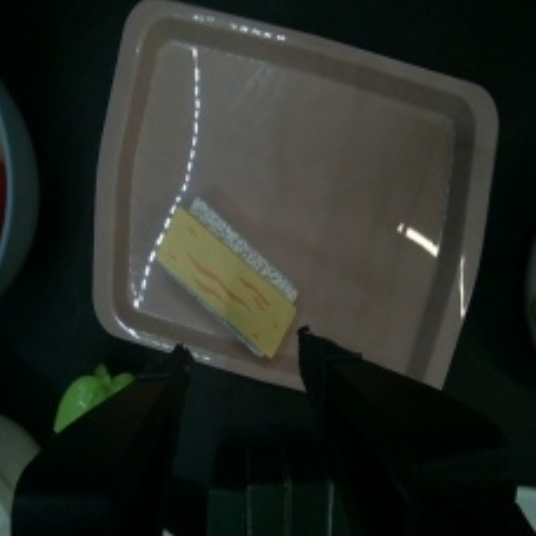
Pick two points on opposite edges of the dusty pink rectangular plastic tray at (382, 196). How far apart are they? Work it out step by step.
True size: about 24.1 cm
Edge pixels: (98, 161), (477, 256)
Apparent size = sqrt((477 - 98)^2 + (256 - 161)^2) = 391 px
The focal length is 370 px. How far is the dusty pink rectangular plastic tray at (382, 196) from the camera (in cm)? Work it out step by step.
Distance = focal length * true size / apparent size = 370 * 24.1 / 391 = 22.8 cm
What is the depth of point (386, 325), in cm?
24.0
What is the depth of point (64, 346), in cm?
25.4
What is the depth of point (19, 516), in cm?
6.8
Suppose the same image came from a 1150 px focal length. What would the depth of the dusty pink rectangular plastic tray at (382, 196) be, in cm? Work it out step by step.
Distance = focal length * true size / apparent size = 1150 * 24.1 / 391 = 70.9 cm
